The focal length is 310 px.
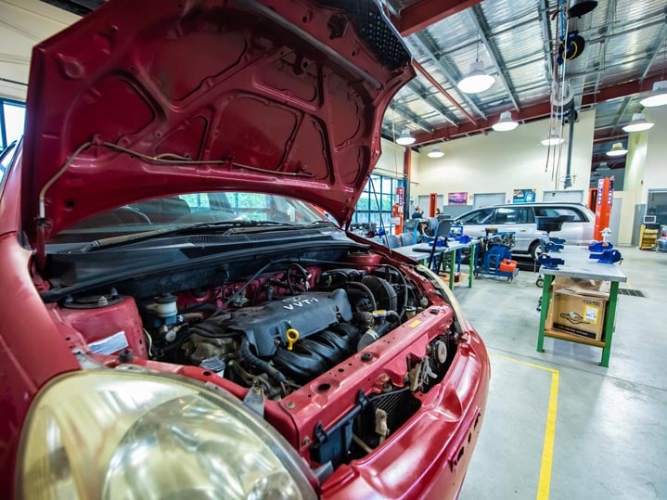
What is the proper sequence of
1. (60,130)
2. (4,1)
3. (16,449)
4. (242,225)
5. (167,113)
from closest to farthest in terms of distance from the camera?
(16,449) → (60,130) → (167,113) → (242,225) → (4,1)

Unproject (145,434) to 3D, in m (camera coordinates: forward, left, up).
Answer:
(0.50, 0.30, -0.29)

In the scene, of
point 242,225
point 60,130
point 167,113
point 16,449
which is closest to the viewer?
point 16,449

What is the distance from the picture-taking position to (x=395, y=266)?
6.16ft

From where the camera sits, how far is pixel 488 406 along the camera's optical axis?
80.5 inches

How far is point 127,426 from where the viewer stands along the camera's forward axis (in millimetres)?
508

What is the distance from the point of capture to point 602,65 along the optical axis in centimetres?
673

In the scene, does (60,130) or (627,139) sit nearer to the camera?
(60,130)

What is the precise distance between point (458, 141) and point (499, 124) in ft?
16.6

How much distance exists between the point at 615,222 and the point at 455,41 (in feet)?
37.5

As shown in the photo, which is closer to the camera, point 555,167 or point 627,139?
point 555,167

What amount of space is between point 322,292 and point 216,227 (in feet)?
1.97

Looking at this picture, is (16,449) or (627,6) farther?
(627,6)

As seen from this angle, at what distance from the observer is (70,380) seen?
0.56m

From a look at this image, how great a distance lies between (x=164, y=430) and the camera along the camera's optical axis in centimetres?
51

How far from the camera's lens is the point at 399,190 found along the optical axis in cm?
1045

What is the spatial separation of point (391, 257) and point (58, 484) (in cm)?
174

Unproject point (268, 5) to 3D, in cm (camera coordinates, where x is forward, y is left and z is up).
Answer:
(99, 20, 77)

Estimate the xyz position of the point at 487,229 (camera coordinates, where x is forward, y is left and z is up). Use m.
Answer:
(6.38, -3.24, 0.43)

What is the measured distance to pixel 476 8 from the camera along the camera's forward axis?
472 centimetres

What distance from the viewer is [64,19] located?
456cm

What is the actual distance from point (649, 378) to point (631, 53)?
7.71m

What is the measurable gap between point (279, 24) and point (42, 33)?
556 cm
